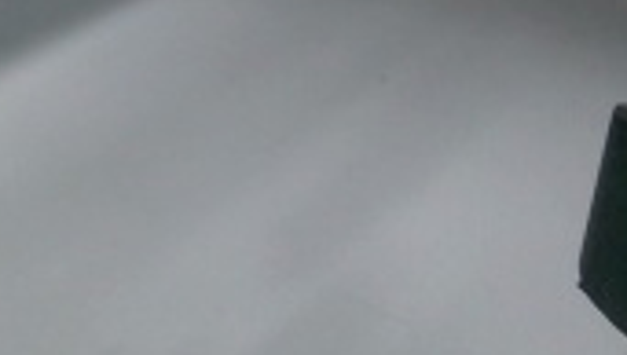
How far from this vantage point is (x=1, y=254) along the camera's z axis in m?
0.16

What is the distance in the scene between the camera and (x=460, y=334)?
0.556 feet

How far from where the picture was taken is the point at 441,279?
17.8 centimetres

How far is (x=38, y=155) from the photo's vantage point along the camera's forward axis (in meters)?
0.18

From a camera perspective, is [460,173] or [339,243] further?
[460,173]

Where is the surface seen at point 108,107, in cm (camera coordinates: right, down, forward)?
(-5.1, -1.7, 19.2)

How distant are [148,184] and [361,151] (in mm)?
53

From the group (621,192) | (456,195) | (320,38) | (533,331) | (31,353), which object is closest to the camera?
(621,192)

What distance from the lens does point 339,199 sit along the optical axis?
18.7 centimetres

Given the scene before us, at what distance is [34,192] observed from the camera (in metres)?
0.17

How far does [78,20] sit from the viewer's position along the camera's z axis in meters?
0.21

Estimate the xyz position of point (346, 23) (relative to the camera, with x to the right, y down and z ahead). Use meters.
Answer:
(0.008, -0.044, 0.230)

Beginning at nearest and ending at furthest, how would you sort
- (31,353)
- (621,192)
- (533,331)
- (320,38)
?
(621,192)
(31,353)
(533,331)
(320,38)

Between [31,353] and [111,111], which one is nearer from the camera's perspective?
[31,353]

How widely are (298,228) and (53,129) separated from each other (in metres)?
0.06

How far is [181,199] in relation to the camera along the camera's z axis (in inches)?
7.02

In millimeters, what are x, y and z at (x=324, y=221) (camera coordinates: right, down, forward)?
(2, 10, 182)

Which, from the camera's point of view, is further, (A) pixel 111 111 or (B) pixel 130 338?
(A) pixel 111 111

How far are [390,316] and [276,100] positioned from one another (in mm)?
65

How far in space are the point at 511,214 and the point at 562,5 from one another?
0.09m

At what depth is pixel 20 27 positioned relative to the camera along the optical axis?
20.5 cm

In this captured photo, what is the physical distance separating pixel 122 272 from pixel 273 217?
0.04m

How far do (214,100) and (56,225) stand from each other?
5.4cm
